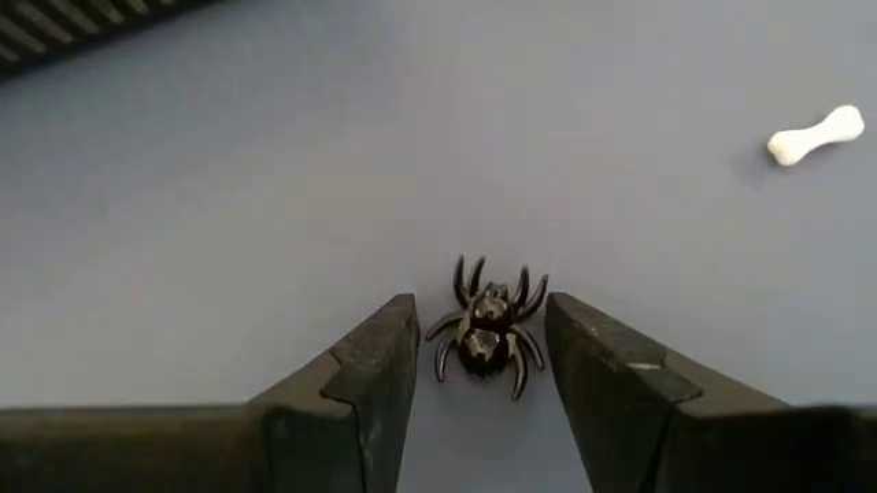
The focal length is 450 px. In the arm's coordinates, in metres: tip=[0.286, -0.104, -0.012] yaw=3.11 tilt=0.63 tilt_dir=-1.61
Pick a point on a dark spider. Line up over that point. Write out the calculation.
Dark spider: at (488, 337)
Spot straight below the gripper: (481, 323)
Error right in the picture ~ 0.001 m
Error up in the picture ~ -0.004 m
Picture right, in the arm's axes = (cos(yaw), sin(yaw)) = (cos(3.11), sin(3.11)) = (-1.000, 0.032)
Picture up, in the arm's axes = (-sin(yaw), cos(yaw)) = (-0.032, -1.000)
Move = error right * picture right + error up * picture up = 0.001 * (-1.000, 0.032) + (-0.004) * (-0.032, -1.000) = (-0.001, 0.004) m
New position = tip + move = (0.286, -0.104) + (-0.001, 0.004) = (0.285, -0.100) m
Distance to move = sqrt((-0.001)**2 + 0.004**2) = 0.004 m
Lined up before moving (within 0.02 m)? 0.004 < 0.02, so yes
